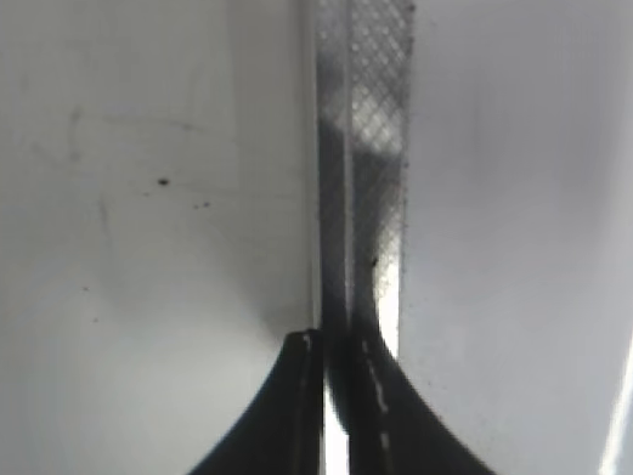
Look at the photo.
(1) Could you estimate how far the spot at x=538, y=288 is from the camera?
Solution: Looks like 12.5 centimeters.
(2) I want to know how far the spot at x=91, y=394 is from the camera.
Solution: About 12.5 centimeters.
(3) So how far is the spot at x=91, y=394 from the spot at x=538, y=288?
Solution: Close to 9.5 centimeters.
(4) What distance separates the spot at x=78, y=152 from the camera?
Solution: 10.6 centimeters or so.
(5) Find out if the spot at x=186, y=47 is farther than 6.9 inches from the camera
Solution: no
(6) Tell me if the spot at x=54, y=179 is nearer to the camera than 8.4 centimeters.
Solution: no
